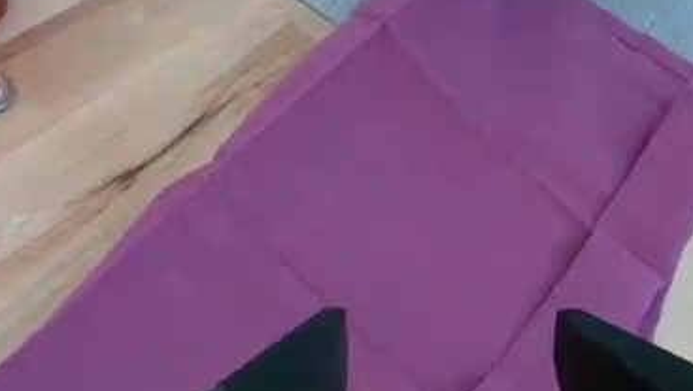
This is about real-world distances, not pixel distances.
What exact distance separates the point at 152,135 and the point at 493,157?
15.6cm

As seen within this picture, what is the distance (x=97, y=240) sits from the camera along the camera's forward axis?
251 millimetres

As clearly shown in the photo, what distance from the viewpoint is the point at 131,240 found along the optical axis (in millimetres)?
252

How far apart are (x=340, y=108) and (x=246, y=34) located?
0.058 m

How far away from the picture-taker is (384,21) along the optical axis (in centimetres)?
31.7

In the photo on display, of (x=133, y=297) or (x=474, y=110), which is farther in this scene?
(x=474, y=110)

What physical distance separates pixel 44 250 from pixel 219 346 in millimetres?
78

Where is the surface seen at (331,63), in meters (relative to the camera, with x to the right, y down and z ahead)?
(-0.006, -0.064, 0.302)

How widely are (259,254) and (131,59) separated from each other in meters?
0.108

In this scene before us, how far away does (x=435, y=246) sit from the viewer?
0.269 meters

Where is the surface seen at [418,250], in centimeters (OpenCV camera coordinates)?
(3.2, 2.4, 26.7)

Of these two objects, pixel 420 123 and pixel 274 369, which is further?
pixel 420 123

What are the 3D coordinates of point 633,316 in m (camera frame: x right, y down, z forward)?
(0.133, 0.056, 0.269)

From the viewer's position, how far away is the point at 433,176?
284mm

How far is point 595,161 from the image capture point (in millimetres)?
302

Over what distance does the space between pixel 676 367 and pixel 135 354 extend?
20.1 cm

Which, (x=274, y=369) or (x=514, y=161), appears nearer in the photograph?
(x=274, y=369)

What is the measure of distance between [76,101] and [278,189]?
3.68 inches

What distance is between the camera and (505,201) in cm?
28.4

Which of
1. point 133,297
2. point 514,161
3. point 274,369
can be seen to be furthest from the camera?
point 514,161

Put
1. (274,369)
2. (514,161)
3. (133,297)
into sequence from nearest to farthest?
(274,369) → (133,297) → (514,161)

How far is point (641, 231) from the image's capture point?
288 mm

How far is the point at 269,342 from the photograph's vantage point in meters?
0.241
